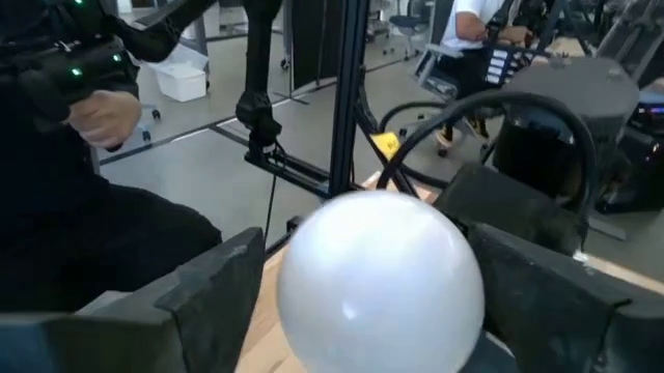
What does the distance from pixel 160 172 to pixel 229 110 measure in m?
1.029

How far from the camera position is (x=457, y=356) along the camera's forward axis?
86 mm

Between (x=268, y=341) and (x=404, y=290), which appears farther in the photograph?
(x=268, y=341)

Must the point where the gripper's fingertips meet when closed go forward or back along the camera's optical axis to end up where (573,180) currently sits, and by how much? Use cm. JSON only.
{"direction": "forward", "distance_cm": 8.1}

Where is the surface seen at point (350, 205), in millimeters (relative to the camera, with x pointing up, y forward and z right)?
(-4, 96, 5)

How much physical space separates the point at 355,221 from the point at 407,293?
23mm

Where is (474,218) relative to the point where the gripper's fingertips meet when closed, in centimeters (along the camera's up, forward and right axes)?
(0.3, 7.4, 6.8)

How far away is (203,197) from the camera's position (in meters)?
1.890

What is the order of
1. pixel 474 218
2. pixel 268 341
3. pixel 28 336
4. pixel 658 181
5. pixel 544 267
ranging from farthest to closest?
pixel 658 181 > pixel 268 341 > pixel 474 218 > pixel 544 267 > pixel 28 336

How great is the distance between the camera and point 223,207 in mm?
1832

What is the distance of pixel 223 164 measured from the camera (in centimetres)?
219.7

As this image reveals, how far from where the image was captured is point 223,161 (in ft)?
7.328

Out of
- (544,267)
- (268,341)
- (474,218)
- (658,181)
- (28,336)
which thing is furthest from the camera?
(658,181)

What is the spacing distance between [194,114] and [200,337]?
9.780ft

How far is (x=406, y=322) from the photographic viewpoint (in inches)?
3.19

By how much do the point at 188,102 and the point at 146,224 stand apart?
8.264 ft

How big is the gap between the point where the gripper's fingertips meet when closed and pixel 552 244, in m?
0.126

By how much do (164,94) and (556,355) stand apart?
3.502 m

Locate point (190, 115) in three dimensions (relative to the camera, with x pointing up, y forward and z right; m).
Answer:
(0.611, 2.734, -1.158)

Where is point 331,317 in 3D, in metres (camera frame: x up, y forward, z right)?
(-0.032, 0.084, 0.000)

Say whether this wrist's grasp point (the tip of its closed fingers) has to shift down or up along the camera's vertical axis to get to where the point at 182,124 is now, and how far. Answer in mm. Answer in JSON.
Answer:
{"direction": "up", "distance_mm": 523}

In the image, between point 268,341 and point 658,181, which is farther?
point 658,181

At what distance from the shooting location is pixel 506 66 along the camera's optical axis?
6.114 ft

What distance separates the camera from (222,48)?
345.9 centimetres

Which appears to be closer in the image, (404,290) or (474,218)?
(404,290)

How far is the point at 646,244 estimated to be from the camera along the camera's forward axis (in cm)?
180.1

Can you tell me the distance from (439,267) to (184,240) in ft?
2.579
